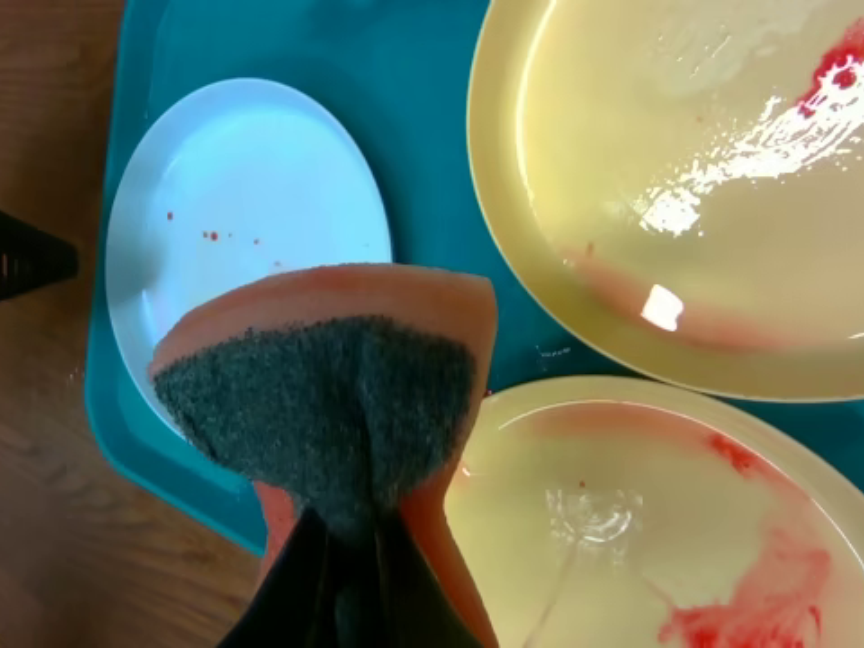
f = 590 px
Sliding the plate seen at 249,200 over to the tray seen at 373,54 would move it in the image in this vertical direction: up.
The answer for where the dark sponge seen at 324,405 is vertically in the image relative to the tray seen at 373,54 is down.
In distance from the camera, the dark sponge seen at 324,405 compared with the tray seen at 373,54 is closer.
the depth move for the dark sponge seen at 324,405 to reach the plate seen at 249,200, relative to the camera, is farther
